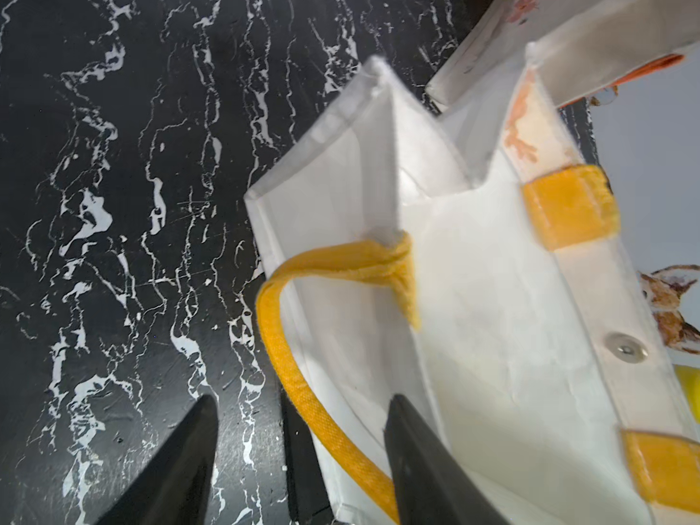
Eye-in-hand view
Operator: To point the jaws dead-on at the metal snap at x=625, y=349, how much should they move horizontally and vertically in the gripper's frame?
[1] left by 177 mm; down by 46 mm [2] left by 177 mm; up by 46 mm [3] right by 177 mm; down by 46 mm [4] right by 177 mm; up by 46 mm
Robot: 3
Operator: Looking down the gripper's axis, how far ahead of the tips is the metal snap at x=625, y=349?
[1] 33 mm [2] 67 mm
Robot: 2
